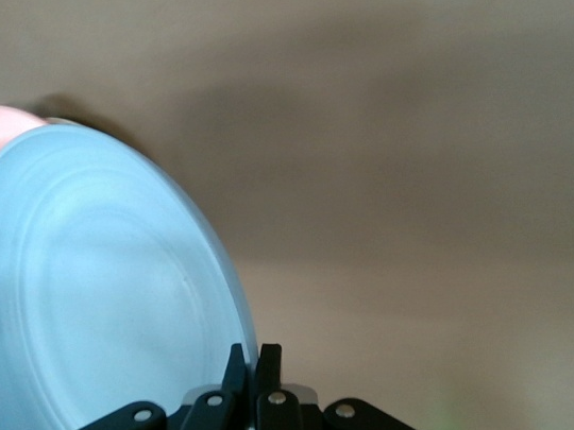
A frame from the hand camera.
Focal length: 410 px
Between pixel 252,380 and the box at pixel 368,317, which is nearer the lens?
No box visible
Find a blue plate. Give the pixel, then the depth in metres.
100,290, 0.216 meters
